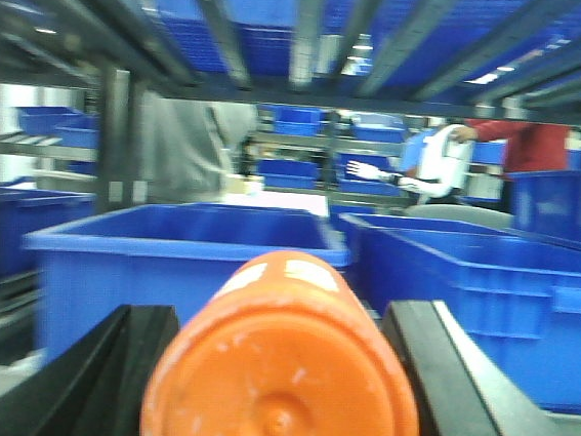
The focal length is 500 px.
Query: Is the surface at (406, 274) farther from the camera than the orange cylinder at pixel (285, 369)? Yes or no?
Result: yes
Query: I'd like to know how much farther the surface at (219, 72) is than the surface at (508, 278) from where the camera is.
Result: around 50.6 centimetres
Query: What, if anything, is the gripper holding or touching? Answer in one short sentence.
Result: It appears to be holding a shiny orange object with a rounded end.
Query: How far into the scene is the surface at (89, 358), counting from the camera?
Result: around 9.4 centimetres
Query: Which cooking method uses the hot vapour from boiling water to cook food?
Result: Steaming
Query: Looking at this photo, is the surface at (327, 337) or the surface at (77, 300) farther from where the picture was taken?
Result: the surface at (77, 300)
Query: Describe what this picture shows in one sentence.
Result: A dark two-fingered gripper is at an orange, rounded object in the foreground, with blue bins on a metal rack behind it and a person's red-sleeved arm at the right.
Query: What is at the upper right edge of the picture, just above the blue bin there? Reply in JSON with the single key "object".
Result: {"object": "a person's arm in a red sleeve"}
